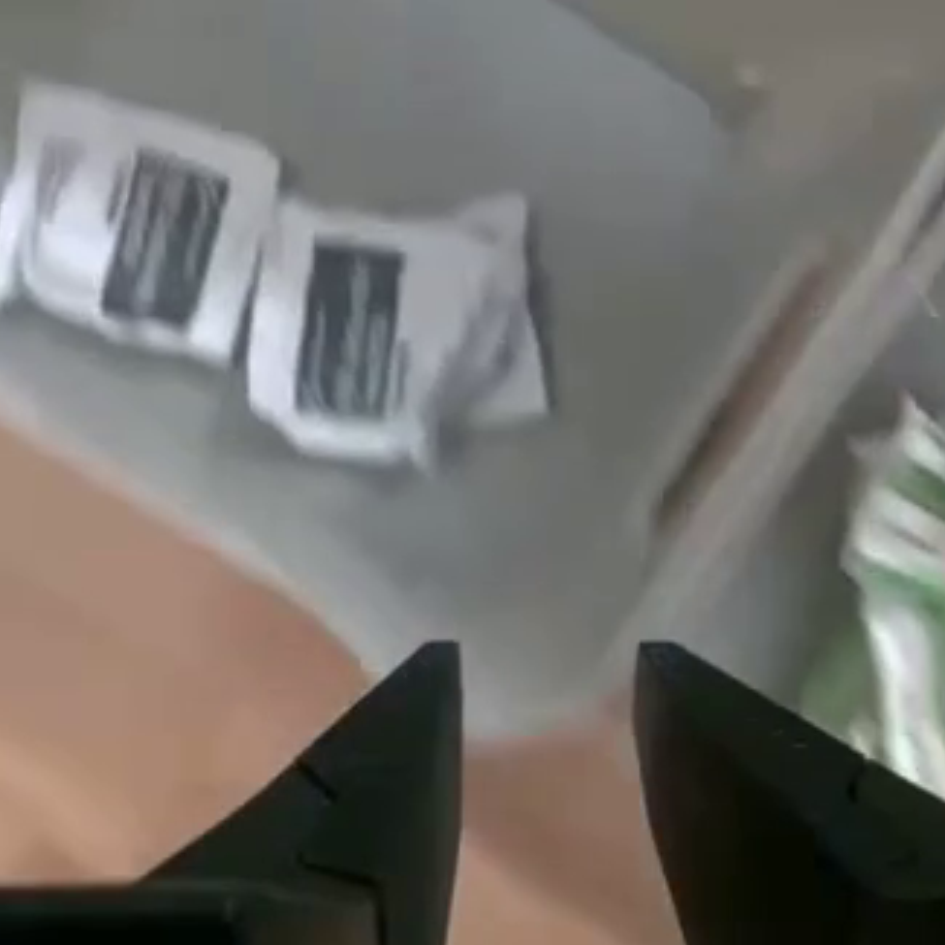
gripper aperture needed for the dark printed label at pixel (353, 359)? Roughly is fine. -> 0.02 metres
